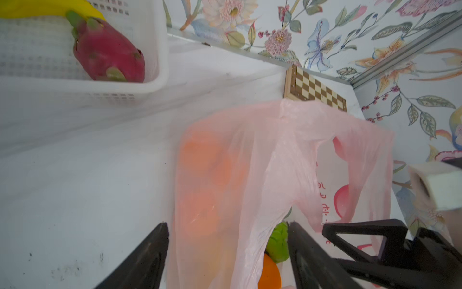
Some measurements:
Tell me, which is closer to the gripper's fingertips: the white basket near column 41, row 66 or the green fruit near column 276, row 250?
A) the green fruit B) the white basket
A
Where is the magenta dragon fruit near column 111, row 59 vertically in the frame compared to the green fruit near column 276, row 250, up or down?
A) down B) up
B
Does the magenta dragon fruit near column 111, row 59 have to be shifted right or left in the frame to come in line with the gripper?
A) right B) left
A
